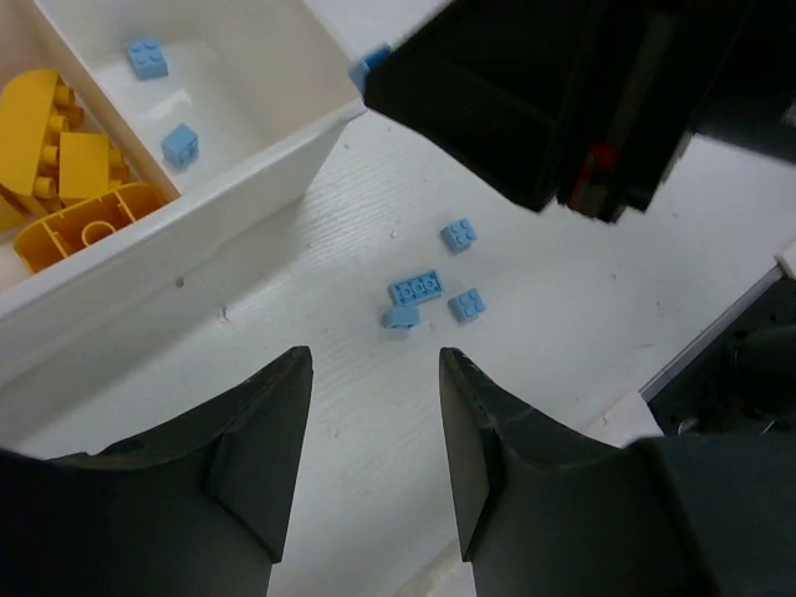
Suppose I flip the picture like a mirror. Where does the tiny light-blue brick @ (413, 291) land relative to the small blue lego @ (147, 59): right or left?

left

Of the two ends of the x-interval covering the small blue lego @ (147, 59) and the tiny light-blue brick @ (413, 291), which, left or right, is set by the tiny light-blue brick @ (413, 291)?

right

